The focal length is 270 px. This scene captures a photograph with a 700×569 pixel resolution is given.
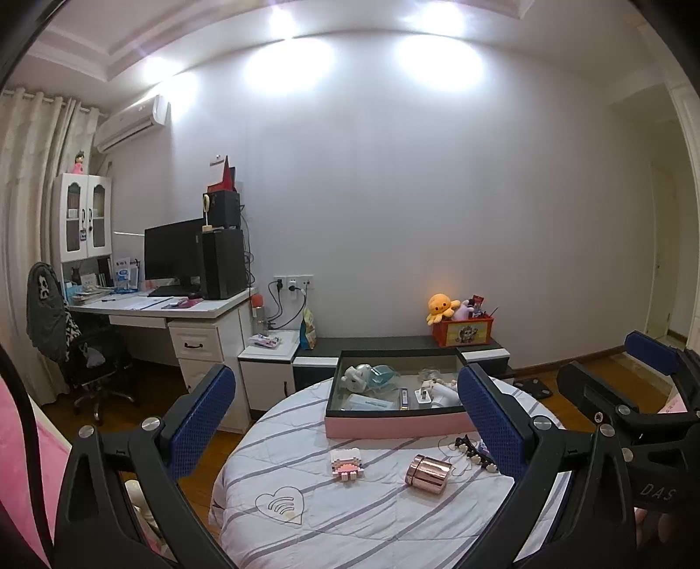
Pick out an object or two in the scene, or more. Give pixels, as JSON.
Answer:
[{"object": "striped white cloth", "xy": [306, 521]}]

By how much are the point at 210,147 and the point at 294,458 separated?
184.2 cm

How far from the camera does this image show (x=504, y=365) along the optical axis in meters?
1.222

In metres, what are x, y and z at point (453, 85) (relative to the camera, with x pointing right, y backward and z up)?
(0.722, -1.299, 1.348)

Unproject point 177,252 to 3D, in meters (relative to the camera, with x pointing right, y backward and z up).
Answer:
(-1.043, -1.447, 0.227)

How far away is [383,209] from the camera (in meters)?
1.482

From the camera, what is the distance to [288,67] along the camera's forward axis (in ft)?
4.392

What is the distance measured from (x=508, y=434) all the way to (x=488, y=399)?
0.055ft

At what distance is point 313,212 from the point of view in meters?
1.508

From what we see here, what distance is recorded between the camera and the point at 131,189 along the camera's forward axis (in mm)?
1554

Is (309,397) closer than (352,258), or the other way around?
(309,397)

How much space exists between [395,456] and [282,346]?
1.153 m

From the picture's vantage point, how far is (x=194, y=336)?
1113mm

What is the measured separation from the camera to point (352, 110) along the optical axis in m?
1.383

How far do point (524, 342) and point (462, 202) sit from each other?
1076mm

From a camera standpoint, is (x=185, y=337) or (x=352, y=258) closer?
(x=185, y=337)

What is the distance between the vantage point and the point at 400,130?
1.390 meters

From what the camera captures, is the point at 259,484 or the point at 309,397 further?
the point at 309,397
